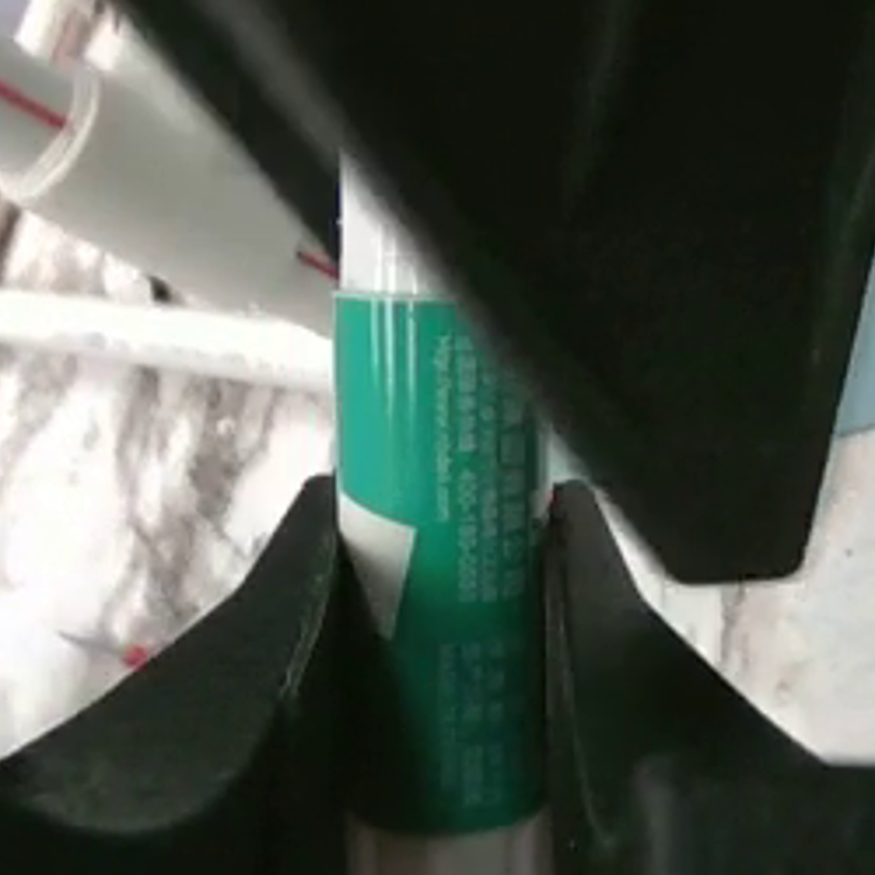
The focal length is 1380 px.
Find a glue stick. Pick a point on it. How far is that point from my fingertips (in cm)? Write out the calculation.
Where the fingertips would meet: at (460, 513), depth: about 14.9 cm
Glue stick: at (435, 428), depth: about 11.5 cm
Forward = object depth - fingertip depth = 11.5 - 14.9 = -3.4 cm
Right of the fingertips: about -0.1 cm
Down from the fingertips: about -1.1 cm
Straight-line distance = sqrt(forward^2 + right^2 + down^2) = sqrt((-3.4)^2 + (-0.1)^2 + (-1.1)^2) = 3.6 cm
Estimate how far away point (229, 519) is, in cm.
48.2
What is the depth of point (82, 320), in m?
0.536
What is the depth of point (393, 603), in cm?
11.8
